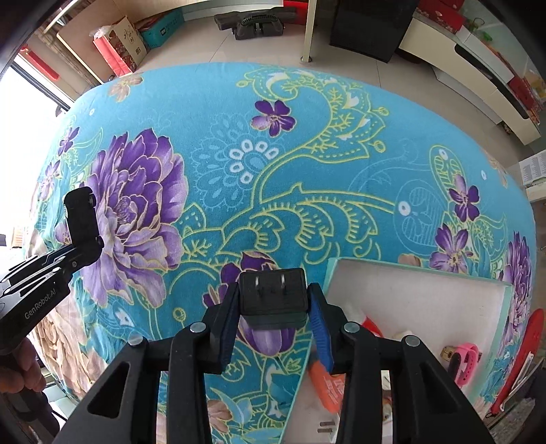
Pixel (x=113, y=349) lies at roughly 17 cm from the camera.
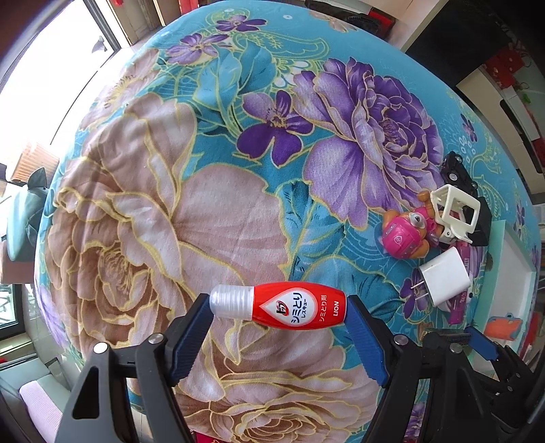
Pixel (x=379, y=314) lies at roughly 16 cm from the camera.
